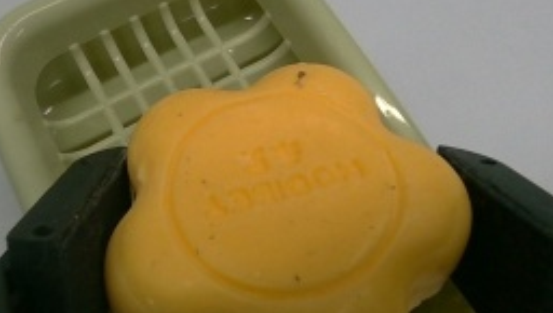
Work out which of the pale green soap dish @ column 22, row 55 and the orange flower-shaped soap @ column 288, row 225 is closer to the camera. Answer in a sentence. That's the orange flower-shaped soap.
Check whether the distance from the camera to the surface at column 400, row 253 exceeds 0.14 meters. No
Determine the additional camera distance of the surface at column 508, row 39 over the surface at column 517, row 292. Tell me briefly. 0.084 meters farther.
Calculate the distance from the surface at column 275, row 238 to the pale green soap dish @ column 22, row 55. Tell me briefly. Around 0.082 meters.
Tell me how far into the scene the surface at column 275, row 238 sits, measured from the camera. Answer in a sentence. The camera is 0.066 meters from the surface at column 275, row 238.
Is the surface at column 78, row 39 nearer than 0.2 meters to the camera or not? Yes
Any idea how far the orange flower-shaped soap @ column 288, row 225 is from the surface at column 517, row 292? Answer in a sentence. It comes to 0.038 meters.
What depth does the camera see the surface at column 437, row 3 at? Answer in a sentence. The surface at column 437, row 3 sits about 0.161 meters away.
